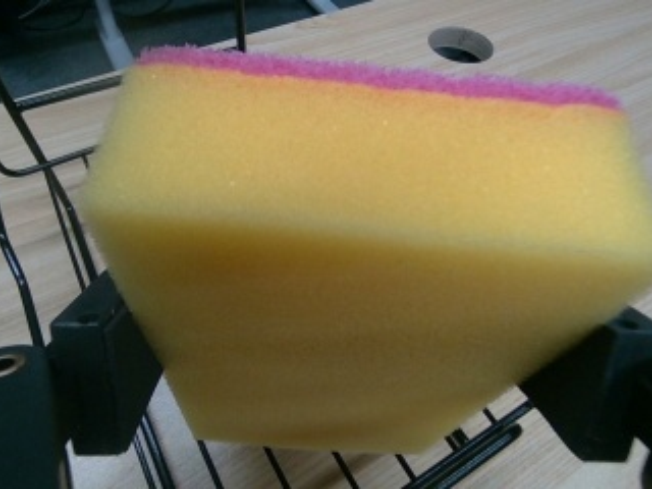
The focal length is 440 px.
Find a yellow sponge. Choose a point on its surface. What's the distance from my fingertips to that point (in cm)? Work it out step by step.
Where the fingertips would meet: pixel (325, 274), depth ≈ 11.4 cm
Yellow sponge: pixel (375, 267), depth ≈ 4.7 cm
Forward = object depth - fingertip depth = 4.7 - 11.4 = -6.7 cm
Right of the fingertips ≈ 0.0 cm
Down from the fingertips ≈ -0.5 cm
Straight-line distance = √(forward² + right² + down²) = √((-6.7)² + 0.0² + (-0.5)²) = 6.7 cm
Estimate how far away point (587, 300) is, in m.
0.050
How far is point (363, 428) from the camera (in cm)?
9.8
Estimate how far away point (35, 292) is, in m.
0.205
